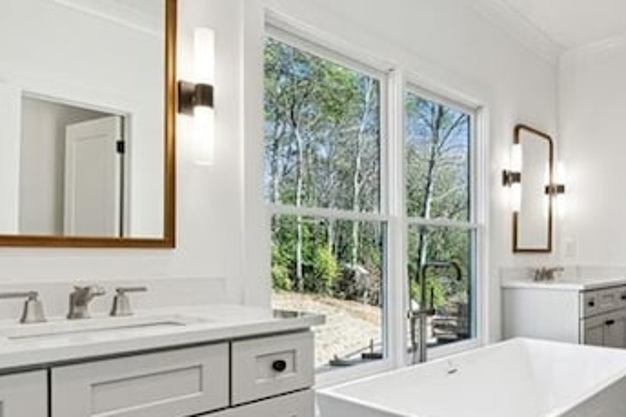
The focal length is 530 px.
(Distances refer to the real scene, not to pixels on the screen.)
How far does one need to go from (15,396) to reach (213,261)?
3.23 feet

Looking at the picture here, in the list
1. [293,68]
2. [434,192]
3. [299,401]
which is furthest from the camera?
[434,192]

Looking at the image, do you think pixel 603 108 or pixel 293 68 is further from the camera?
pixel 603 108

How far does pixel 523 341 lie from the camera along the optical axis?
2.87 metres

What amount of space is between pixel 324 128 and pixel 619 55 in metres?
2.67

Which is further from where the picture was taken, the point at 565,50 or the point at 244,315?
the point at 565,50

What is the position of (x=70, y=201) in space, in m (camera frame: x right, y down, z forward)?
(-0.71, -0.01, 1.79)

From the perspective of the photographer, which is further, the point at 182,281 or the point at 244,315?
the point at 182,281

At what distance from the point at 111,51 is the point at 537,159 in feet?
9.87

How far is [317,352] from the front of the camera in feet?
8.11

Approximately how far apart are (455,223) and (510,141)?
87 centimetres

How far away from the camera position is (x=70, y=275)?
176 cm

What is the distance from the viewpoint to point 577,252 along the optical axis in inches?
153

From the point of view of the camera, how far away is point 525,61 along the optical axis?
3795 mm

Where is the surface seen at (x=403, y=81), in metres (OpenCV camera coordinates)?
(0.49, -0.67, 2.85)

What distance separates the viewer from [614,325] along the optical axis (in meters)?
3.35

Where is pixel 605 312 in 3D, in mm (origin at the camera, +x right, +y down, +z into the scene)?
(1992, 698, 3267)

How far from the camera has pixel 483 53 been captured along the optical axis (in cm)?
341

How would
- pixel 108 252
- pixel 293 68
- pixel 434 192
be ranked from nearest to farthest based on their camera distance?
pixel 108 252 → pixel 293 68 → pixel 434 192

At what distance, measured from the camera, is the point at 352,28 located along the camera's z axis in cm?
262

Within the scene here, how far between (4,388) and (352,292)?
1702mm

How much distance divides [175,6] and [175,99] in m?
0.32

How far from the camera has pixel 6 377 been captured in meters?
1.12
